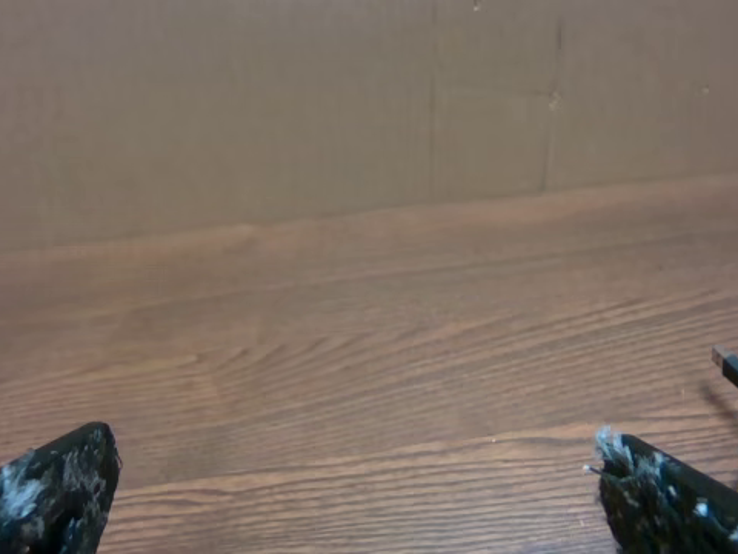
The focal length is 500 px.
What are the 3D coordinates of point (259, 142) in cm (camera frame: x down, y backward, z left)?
(-15.5, -57.4, 12.7)

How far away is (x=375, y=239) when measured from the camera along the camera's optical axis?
555 mm

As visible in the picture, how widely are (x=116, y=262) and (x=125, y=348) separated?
176 mm

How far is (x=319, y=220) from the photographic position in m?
0.61

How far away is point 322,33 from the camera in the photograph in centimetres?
53.0

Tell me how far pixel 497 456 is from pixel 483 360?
87 millimetres

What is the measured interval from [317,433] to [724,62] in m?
0.65

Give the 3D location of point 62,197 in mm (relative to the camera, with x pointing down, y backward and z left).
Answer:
(-93, -577, 358)

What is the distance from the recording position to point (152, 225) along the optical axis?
60.5cm

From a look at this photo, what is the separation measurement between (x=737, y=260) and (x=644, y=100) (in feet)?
0.81

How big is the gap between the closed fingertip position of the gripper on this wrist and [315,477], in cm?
21.4

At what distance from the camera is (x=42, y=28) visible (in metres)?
0.50

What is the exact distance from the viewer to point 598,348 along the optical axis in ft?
1.22

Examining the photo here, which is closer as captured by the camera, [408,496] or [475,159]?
[408,496]

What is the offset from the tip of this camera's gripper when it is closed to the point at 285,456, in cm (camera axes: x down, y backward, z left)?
(7.6, -20.9, 5.0)

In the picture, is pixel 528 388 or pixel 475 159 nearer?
pixel 528 388

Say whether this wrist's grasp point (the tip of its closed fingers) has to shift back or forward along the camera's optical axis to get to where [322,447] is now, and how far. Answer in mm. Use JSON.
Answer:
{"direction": "forward", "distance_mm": 215}

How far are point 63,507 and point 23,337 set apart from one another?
1.446 feet

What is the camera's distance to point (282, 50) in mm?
533

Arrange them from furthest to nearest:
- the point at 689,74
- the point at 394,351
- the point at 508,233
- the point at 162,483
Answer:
1. the point at 689,74
2. the point at 508,233
3. the point at 394,351
4. the point at 162,483

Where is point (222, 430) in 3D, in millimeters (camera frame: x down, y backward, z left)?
(100, -327, 97)

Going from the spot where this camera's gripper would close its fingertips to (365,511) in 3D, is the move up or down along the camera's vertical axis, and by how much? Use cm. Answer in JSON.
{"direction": "down", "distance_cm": 9.3}

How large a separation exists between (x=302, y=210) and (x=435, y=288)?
0.23m

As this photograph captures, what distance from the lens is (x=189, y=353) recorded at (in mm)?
399

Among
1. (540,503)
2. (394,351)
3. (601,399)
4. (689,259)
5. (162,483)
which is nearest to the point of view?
(540,503)

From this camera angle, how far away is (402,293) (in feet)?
1.50
